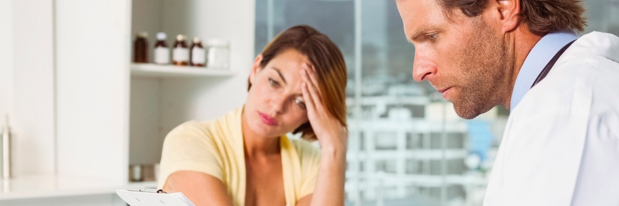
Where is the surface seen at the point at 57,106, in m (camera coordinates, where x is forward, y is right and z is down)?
(2.14, -0.91, 0.01)

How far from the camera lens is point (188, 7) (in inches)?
87.3

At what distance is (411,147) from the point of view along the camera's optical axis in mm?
3505

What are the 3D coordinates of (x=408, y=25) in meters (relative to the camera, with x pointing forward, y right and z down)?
(0.95, 0.16, -0.13)

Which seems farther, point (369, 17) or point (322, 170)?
point (369, 17)

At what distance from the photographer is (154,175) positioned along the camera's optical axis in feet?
6.35

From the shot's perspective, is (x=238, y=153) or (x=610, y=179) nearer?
(x=610, y=179)

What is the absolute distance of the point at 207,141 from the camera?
4.94ft

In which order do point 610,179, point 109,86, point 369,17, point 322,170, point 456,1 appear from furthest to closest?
point 369,17, point 109,86, point 322,170, point 456,1, point 610,179

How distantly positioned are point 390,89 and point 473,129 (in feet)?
1.90

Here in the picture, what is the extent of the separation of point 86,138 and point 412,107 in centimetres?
207

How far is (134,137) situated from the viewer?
2222mm

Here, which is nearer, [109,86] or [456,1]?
[456,1]

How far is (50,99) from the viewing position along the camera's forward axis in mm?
2124

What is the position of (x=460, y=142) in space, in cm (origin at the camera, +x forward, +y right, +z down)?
(358, 92, 24)

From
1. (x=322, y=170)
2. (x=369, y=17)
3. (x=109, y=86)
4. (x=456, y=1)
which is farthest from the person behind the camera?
(x=369, y=17)

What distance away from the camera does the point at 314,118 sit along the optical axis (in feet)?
5.12

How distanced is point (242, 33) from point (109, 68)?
46 centimetres

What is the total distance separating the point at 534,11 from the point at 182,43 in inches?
53.6

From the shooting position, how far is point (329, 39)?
160cm

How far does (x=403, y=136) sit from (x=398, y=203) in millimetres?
403

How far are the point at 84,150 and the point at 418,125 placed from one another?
206 cm

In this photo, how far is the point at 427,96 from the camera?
3508 mm
